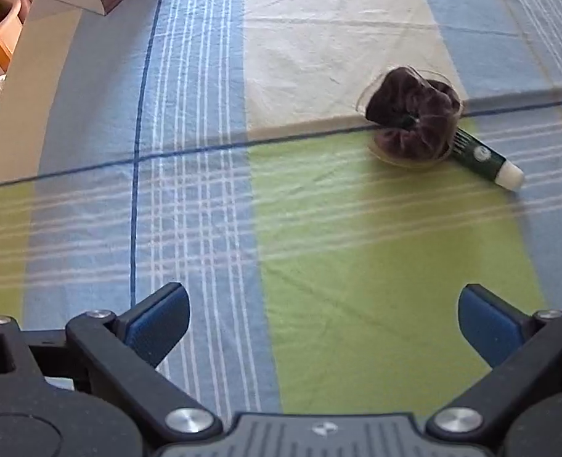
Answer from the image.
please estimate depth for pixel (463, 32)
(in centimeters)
Depth: 29.3 centimeters.
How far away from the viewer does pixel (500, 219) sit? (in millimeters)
The camera is 236 millimeters from pixel (500, 219).
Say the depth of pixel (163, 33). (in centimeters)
It's roughly 31.6 centimeters from the lens.
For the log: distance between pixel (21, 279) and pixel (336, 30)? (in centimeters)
Roughly 26.7 centimeters in a straight line.
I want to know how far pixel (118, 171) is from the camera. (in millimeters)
Roughly 271 millimeters.
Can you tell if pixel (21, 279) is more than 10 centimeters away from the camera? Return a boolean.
True
